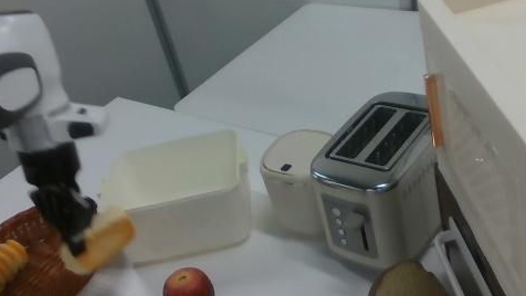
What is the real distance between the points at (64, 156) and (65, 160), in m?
0.006
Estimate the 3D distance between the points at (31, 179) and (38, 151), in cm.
3.8
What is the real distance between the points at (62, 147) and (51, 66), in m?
0.11
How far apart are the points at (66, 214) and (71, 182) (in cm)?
6.0
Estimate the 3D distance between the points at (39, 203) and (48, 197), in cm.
4.0
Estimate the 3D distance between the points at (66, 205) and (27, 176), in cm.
6.7
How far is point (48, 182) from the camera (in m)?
0.91
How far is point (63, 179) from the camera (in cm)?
91.3
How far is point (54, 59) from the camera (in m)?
0.88
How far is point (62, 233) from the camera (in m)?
0.97
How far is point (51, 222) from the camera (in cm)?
97.6
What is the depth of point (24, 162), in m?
0.90
